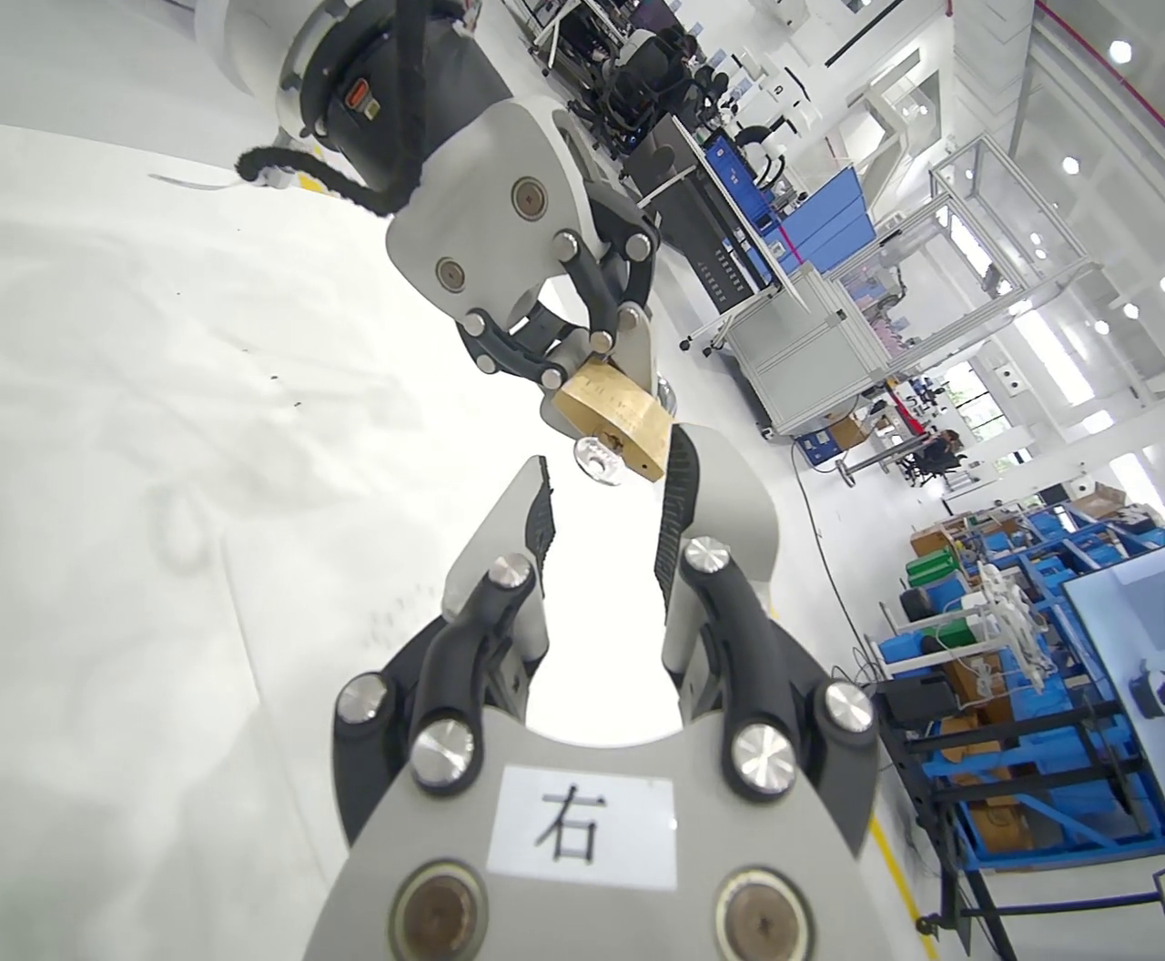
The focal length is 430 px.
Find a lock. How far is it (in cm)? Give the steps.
Location: (619, 414)
Endpoints: (603, 444), (642, 388)
Size in the image = √((642 − 603)² + (444 − 388)²) = 68 px
Real size ≈ 2.5 cm
Distance from the camera = focal length × real size / size in the image = 430 × 2.5 / 68 = 15.8 cm
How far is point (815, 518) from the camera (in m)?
2.955
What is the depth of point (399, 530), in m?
0.292
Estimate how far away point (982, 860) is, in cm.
192.5
